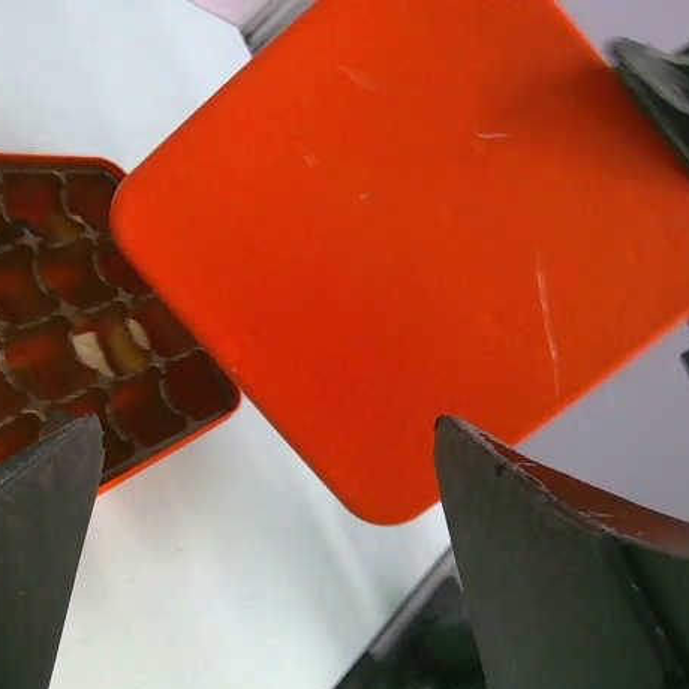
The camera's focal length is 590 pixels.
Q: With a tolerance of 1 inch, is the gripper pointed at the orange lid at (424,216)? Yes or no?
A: no
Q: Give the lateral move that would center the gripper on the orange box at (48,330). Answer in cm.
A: left by 11.6 centimeters
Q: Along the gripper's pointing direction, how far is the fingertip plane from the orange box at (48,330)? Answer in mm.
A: 130 millimeters
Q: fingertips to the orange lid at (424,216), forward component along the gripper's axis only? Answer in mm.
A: 104 millimeters
